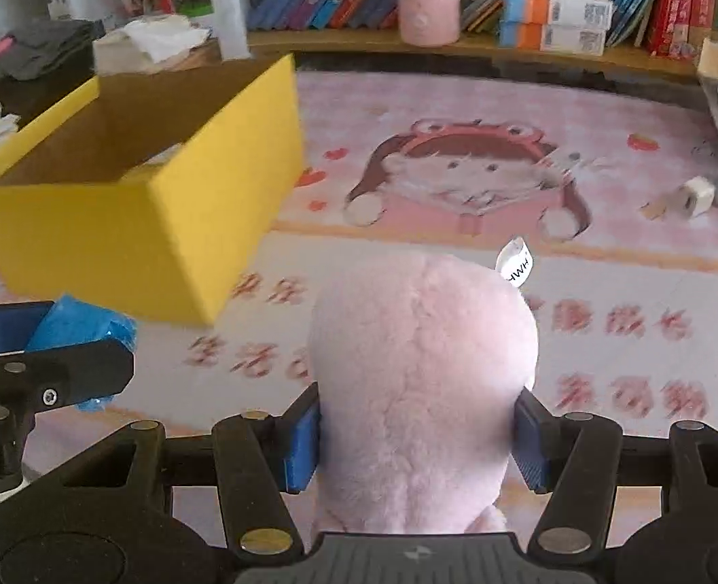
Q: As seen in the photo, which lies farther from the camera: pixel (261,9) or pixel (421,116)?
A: pixel (261,9)
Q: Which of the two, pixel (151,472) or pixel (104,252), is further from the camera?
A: pixel (104,252)
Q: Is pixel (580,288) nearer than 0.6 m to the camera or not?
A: Yes
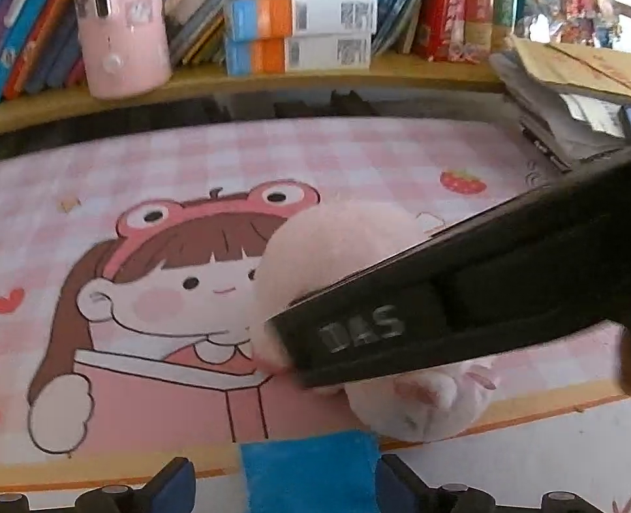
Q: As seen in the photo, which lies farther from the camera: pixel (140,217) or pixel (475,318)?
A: pixel (140,217)
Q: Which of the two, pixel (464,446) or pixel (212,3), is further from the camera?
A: pixel (212,3)
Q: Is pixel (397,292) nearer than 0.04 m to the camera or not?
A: No
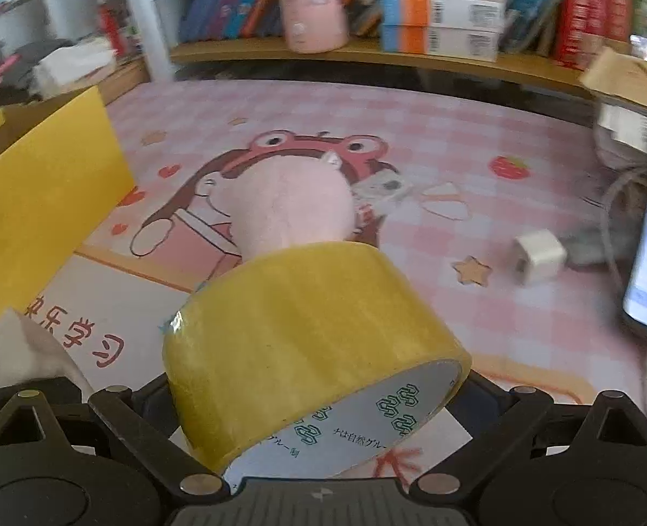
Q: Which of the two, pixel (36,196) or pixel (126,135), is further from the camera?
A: pixel (126,135)
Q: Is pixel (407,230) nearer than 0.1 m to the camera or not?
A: No
